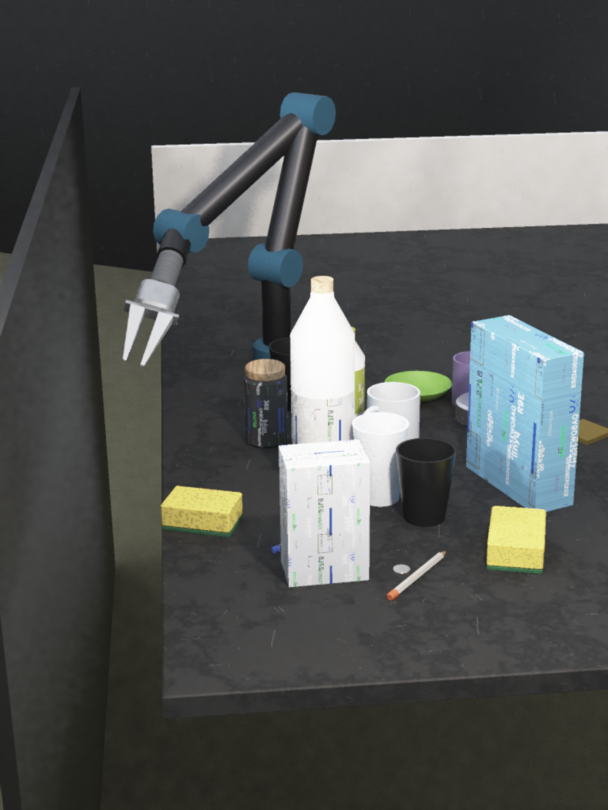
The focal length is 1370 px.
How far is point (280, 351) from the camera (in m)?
2.246
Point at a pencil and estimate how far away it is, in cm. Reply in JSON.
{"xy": [415, 576], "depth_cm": 170.3}
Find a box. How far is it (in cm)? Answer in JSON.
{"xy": [324, 512], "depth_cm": 166.6}
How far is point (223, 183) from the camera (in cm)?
231.9
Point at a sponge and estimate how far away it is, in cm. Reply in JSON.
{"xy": [202, 511], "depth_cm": 181.6}
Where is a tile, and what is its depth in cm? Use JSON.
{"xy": [590, 432], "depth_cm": 211.3}
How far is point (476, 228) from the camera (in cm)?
324.7
